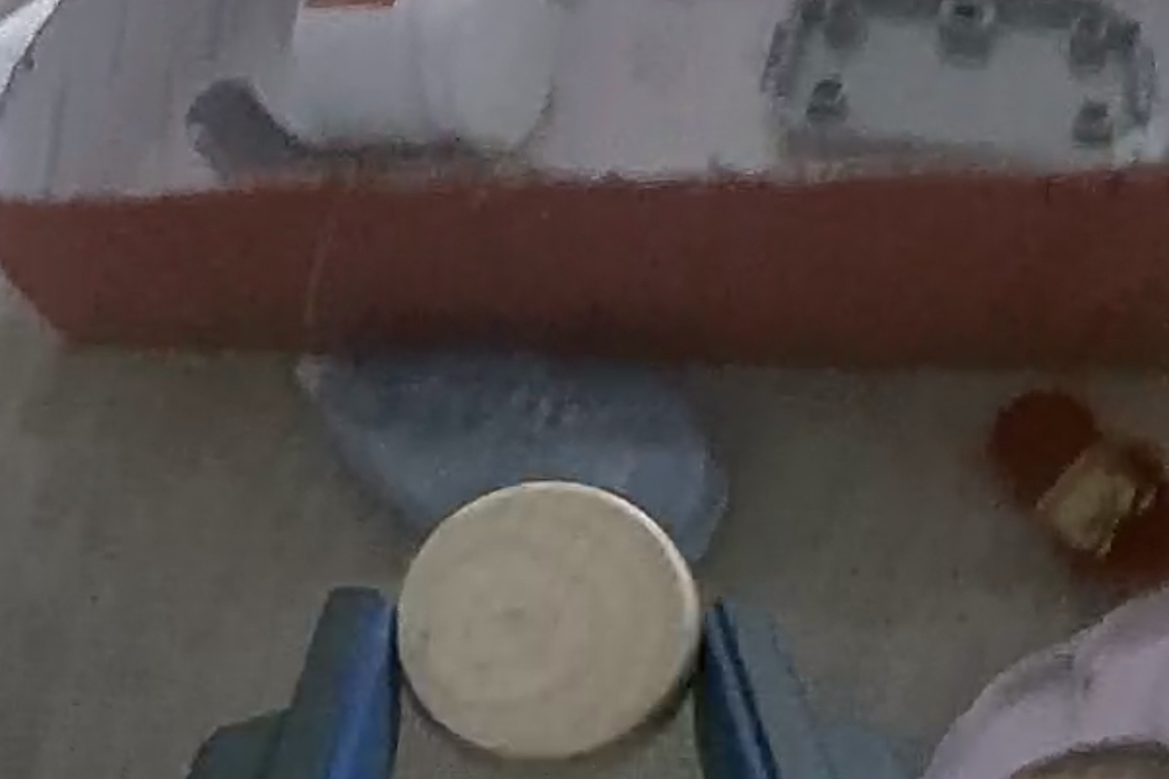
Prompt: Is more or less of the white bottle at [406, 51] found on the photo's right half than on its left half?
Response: less

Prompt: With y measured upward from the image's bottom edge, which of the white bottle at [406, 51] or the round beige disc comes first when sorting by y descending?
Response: the white bottle

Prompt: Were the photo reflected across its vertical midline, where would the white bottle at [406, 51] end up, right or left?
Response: right

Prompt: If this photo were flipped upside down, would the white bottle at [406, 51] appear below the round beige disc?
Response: yes

